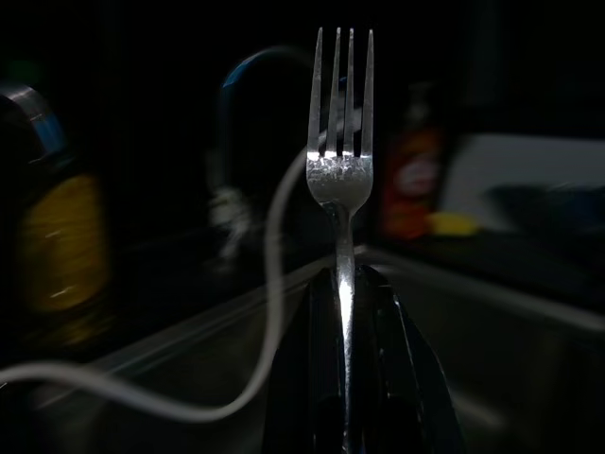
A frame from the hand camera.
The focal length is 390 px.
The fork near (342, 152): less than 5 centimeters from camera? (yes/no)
No

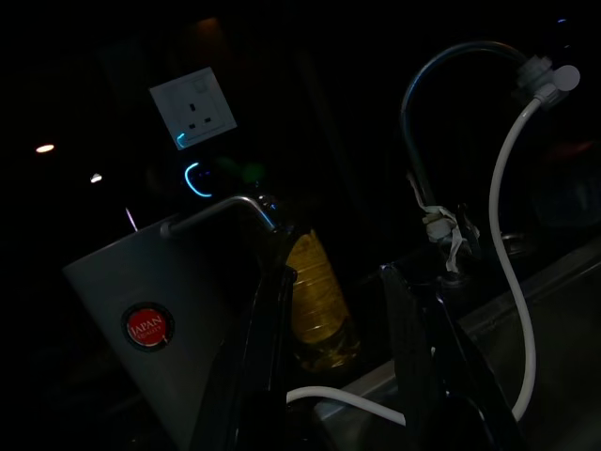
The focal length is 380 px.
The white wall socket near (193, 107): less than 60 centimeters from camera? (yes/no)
Yes

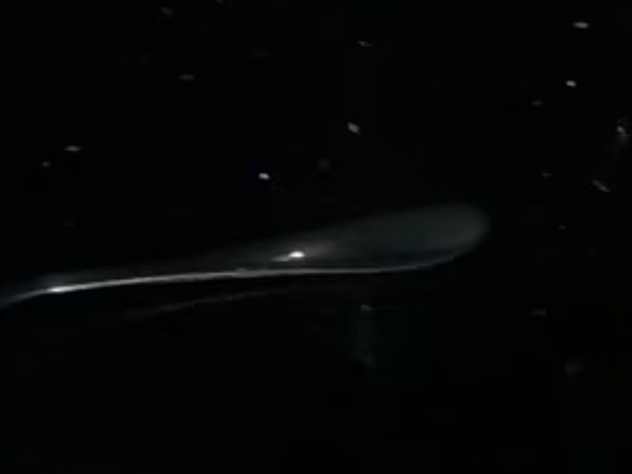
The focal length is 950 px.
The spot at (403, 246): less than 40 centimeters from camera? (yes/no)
Yes

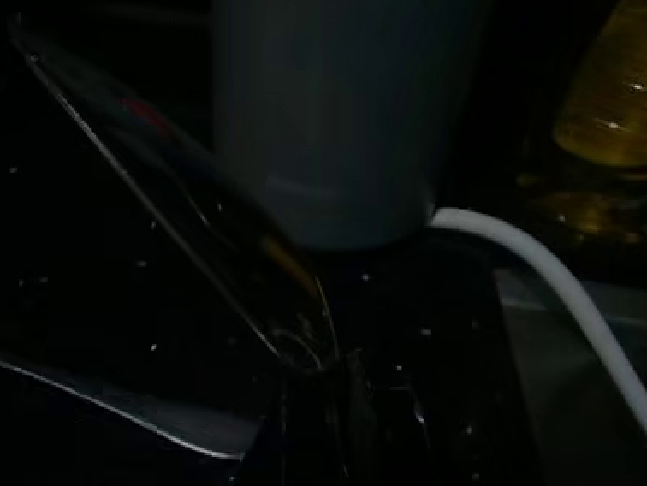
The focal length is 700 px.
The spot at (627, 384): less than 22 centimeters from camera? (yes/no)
No

